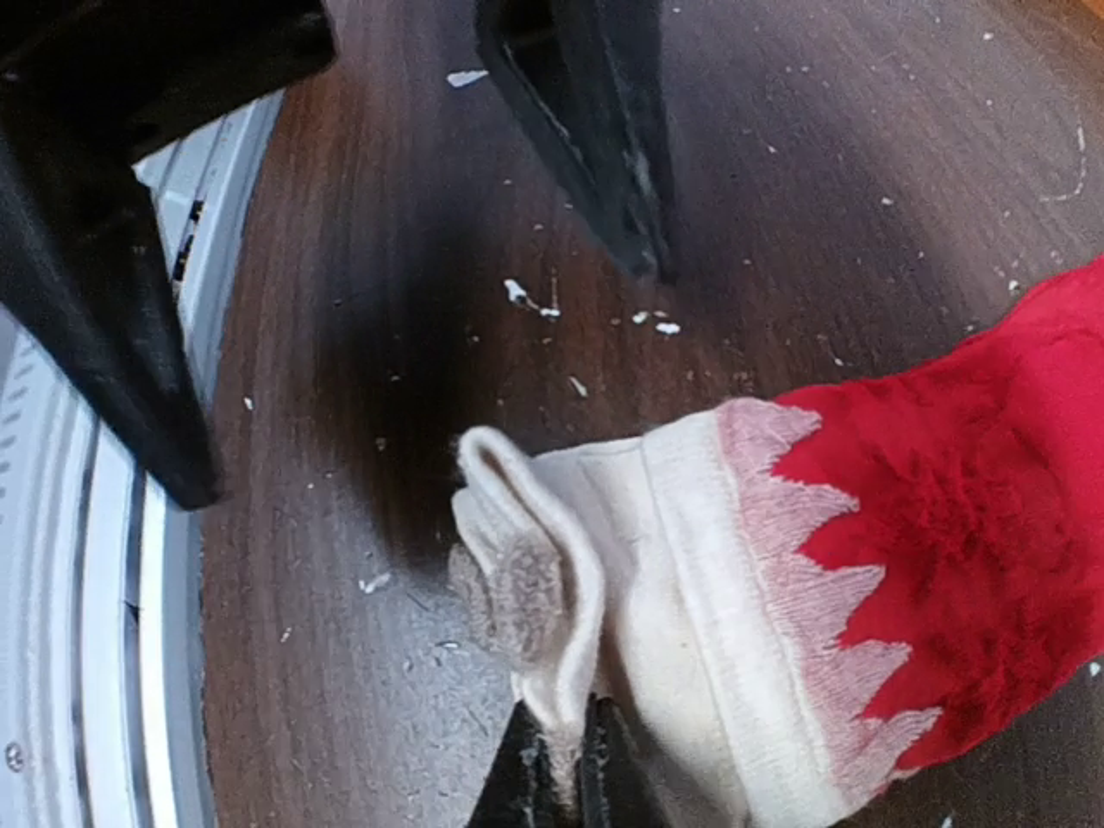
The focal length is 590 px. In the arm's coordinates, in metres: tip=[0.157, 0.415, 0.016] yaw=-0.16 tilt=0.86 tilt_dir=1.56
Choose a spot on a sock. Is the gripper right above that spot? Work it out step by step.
Sock: at (821, 585)
Spot straight below the gripper: (575, 721)
Error right in the image ≈ 0.043 m
Error up in the image ≈ 0.020 m
Image right, in the arm's axes = (cos(yaw), sin(yaw)) = (cos(-0.16), sin(-0.16)) = (0.987, -0.159)
Image up, in the arm's axes = (-sin(yaw), cos(yaw)) = (0.159, 0.987)
Move = error right × image right + error up × image up = 0.043 × (0.987, -0.159) + 0.020 × (0.159, 0.987) = (0.046, 0.013) m
New position = tip + move = (0.157, 0.415) + (0.046, 0.013) = (0.203, 0.428) m
Length of the move = √(0.046² + 0.013²) = 0.048 m
Lined up (within 0.02 m)? 0.048 ≥ 0.02, so no
